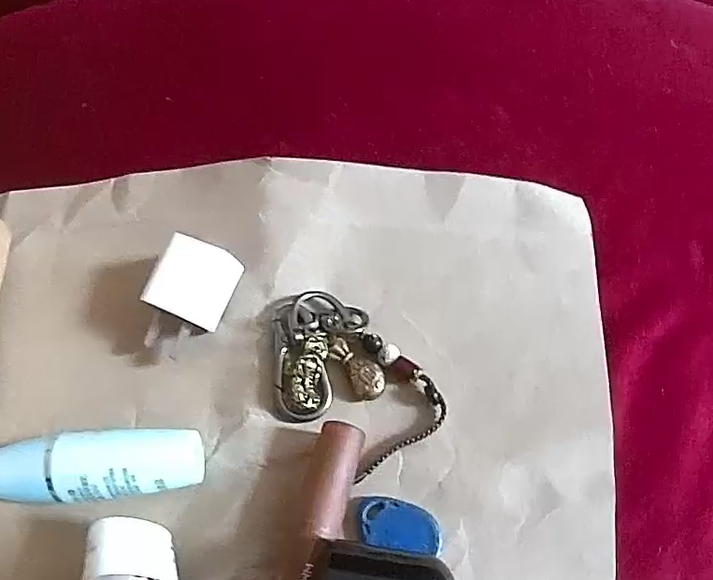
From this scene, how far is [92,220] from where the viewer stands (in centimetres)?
25.0

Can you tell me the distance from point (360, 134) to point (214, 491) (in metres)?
0.175

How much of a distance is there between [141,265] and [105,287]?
0.019 m

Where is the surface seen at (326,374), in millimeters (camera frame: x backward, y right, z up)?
(-210, -11, -31)

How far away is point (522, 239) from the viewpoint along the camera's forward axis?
239 mm

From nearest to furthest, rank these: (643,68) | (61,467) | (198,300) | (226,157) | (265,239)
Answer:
(61,467), (198,300), (265,239), (226,157), (643,68)

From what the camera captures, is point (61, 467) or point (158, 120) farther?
point (158, 120)

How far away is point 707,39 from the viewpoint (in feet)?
1.122

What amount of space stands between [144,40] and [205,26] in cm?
3.9

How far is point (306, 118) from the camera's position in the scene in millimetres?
278

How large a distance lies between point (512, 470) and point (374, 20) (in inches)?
10.58

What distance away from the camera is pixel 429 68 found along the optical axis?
297 millimetres

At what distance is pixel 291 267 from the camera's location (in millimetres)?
231

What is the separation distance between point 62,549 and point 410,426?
0.467 ft

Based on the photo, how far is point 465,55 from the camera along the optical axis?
30.5 cm

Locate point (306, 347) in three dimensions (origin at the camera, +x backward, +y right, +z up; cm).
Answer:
(-21.1, -1.9, -2.1)

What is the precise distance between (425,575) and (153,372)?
130mm

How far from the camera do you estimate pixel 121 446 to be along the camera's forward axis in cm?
18.3

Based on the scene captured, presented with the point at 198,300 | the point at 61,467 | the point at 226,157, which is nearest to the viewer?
the point at 61,467

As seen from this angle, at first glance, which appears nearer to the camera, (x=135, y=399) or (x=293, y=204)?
(x=135, y=399)

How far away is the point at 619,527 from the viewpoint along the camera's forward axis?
0.184m

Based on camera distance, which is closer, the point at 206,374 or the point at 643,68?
the point at 206,374

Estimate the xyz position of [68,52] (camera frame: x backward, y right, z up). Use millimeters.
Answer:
(-326, -190, 169)
